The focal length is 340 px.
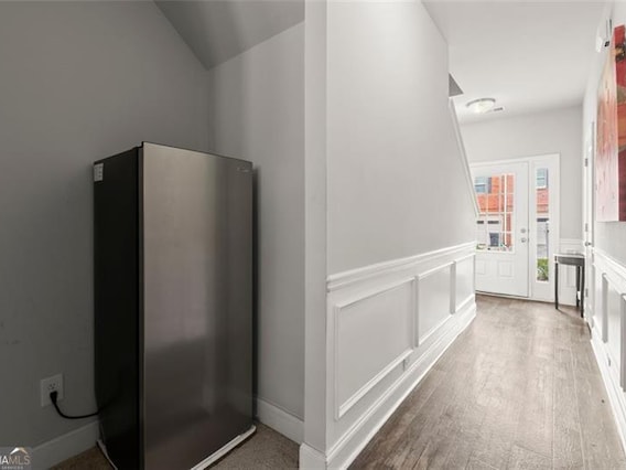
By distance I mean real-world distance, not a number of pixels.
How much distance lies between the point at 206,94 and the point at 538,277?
4676mm

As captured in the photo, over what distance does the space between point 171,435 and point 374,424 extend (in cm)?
96

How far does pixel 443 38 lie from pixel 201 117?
2.06 metres

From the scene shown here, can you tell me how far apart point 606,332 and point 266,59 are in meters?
2.80

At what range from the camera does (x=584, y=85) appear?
12.0 ft

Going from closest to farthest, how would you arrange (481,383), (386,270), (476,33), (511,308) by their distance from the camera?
(386,270) < (481,383) < (476,33) < (511,308)

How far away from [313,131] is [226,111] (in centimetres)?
88

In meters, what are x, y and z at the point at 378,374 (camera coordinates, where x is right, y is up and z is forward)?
(0.35, -0.74, 1.82)

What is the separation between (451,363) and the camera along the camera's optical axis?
8.44 feet

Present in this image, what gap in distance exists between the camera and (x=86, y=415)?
1658 mm

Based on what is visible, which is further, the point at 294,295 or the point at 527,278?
the point at 527,278

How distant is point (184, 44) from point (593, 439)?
302 cm

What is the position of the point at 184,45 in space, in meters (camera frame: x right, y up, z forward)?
(-0.76, 1.12, 2.05)

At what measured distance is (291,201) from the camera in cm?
174

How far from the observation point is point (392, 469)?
1.48 meters

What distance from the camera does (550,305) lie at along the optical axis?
14.2 feet

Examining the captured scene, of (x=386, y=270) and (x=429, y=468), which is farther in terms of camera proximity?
(x=386, y=270)

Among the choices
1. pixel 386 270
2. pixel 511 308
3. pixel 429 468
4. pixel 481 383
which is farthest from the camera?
pixel 511 308

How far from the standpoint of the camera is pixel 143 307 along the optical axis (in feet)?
4.39

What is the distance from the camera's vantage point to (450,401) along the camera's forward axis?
80.0 inches

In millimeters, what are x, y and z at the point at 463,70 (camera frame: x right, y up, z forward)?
(1473, 1612, 3349)

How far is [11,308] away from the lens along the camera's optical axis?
145 centimetres

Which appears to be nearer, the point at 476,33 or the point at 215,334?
the point at 215,334
